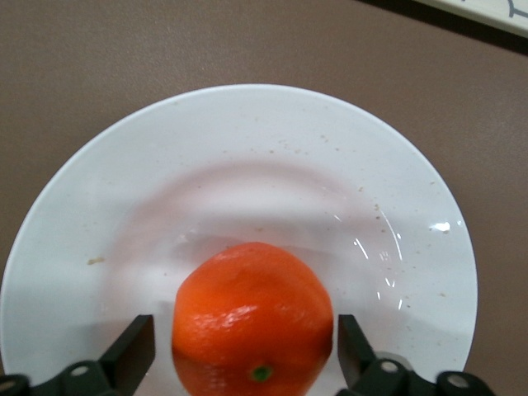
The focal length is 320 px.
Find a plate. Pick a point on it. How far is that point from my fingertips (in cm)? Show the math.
Where the fingertips would meet: at (246, 322), depth ≈ 16.4 cm
Plate: at (247, 139), depth ≈ 14.5 cm
Forward = object depth - fingertip depth = 14.5 - 16.4 = -1.9 cm
Right of the fingertips ≈ 0.2 cm
Down from the fingertips ≈ -9.0 cm
Distance = √(forward² + right² + down²) = √((-1.9)² + 0.2² + (-9.0)²) = 9.2 cm
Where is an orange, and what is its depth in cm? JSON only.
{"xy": [254, 318], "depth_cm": 11.9}
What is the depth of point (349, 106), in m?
0.133
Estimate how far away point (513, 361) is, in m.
0.211
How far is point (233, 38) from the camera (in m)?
0.161
